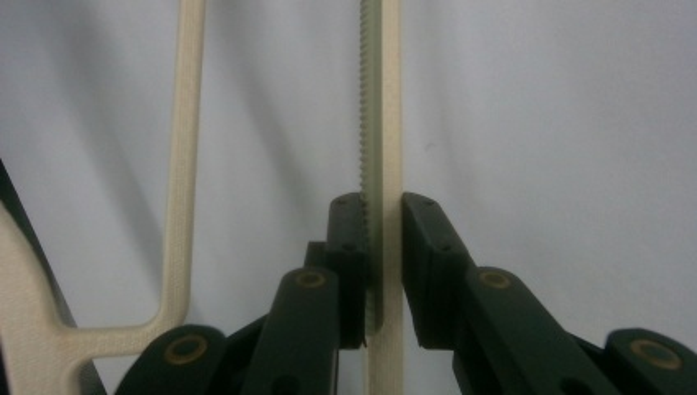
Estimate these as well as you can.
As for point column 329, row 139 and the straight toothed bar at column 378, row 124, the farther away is point column 329, row 139.
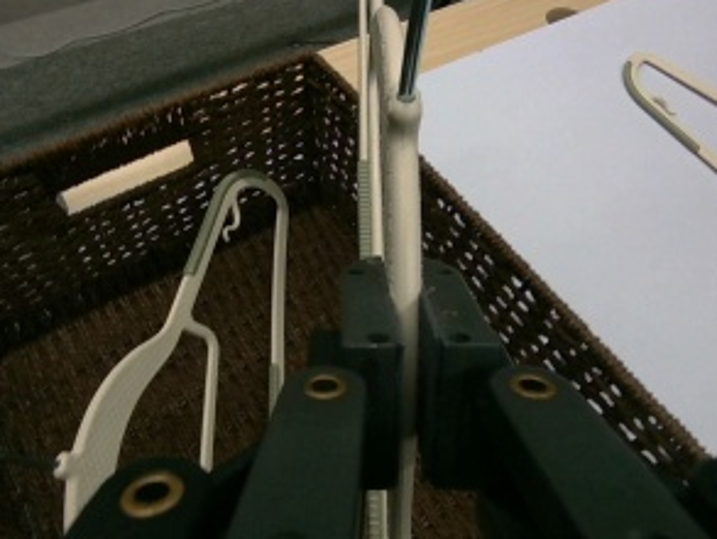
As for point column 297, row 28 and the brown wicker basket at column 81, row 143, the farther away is point column 297, row 28.
